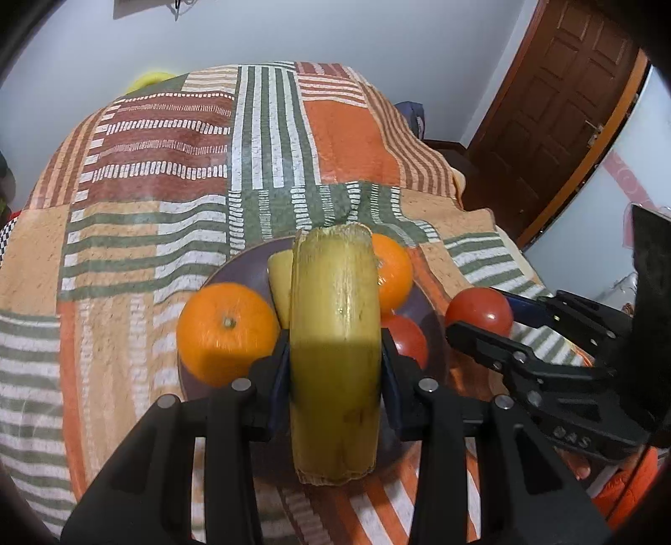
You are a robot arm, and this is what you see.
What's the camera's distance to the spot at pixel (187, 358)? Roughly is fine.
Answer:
12 cm
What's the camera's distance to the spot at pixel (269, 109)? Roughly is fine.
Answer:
31 cm
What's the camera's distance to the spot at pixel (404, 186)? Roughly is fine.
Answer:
33 cm
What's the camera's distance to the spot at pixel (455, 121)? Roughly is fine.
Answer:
157 cm
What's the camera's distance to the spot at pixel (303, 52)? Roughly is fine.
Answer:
81 cm
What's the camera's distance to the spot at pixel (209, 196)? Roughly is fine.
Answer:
24 cm
